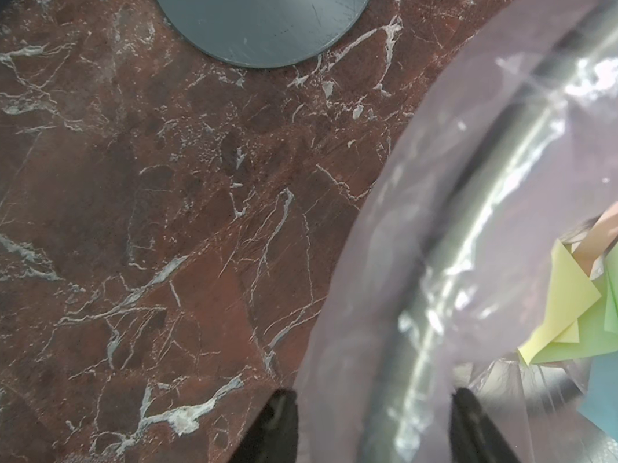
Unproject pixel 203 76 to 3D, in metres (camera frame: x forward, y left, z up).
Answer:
(0.340, 0.088, 0.125)

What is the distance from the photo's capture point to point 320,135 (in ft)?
1.074

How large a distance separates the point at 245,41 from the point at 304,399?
309 millimetres

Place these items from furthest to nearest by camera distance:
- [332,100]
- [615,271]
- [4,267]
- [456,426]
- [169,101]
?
[4,267] > [169,101] > [332,100] > [615,271] > [456,426]

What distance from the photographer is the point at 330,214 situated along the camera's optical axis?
330 millimetres

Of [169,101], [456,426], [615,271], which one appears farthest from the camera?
[169,101]

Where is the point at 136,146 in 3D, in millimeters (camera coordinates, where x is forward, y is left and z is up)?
(351, 142, 70)

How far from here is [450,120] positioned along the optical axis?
0.061m

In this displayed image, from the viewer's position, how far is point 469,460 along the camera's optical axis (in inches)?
2.97

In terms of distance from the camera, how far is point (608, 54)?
51 mm

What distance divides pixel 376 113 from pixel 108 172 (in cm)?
23.1

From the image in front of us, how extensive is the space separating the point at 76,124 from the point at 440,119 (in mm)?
372

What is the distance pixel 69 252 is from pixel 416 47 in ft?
1.097

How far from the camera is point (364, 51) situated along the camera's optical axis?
31.8 cm

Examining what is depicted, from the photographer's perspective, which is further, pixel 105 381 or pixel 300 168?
pixel 105 381

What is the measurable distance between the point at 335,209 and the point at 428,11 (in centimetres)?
18.1

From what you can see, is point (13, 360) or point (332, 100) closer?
point (332, 100)

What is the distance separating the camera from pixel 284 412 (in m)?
0.091

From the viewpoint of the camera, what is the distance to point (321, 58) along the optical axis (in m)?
0.324

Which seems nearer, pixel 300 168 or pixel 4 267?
pixel 300 168

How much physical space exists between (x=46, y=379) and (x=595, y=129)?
0.425 m

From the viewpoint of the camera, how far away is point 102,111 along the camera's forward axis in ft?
1.162

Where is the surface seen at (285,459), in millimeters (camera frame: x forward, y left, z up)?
(84, 4, -42)
